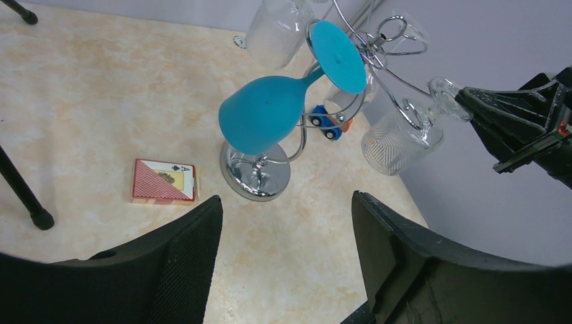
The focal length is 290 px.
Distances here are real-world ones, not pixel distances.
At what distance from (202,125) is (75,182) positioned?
227mm

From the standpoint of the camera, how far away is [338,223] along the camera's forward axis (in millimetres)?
632

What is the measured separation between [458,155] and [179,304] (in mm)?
848

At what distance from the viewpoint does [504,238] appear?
73.2cm

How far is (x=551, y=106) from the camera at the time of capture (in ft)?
0.946

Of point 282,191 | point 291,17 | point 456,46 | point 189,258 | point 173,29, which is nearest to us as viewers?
point 189,258

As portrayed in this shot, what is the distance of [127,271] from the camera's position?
60mm

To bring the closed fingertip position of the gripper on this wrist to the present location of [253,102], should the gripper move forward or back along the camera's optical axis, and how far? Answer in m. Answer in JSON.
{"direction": "forward", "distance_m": 0.170}

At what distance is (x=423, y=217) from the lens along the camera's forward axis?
2.710 feet

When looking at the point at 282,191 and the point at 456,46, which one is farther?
the point at 456,46

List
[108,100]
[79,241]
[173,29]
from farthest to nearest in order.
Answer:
[173,29]
[108,100]
[79,241]

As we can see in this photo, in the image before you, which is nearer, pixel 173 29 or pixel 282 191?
pixel 282 191

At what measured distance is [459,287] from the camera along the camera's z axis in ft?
0.187

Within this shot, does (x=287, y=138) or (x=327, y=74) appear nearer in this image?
(x=327, y=74)

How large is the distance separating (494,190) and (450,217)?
138 millimetres

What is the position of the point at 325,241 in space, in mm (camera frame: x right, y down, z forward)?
(70, 162, 590)

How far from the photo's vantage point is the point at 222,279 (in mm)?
450

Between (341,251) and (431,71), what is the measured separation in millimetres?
551

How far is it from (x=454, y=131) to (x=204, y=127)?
25.40 inches

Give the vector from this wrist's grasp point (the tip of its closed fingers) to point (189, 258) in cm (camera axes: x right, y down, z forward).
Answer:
(-3.4, 1.3, -5.2)

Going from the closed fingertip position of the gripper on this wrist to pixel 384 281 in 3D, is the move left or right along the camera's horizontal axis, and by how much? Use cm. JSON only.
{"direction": "right", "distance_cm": 3.3}

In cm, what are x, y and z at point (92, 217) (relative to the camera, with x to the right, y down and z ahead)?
(-27.1, 7.6, 39.4)

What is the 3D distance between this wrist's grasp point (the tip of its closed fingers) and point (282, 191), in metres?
0.433

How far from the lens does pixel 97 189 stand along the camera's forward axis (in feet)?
1.353

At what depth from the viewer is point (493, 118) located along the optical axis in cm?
28.7

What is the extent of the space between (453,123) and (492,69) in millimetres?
155

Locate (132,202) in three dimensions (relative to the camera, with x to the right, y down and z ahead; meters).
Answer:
(-0.235, 0.060, 0.429)
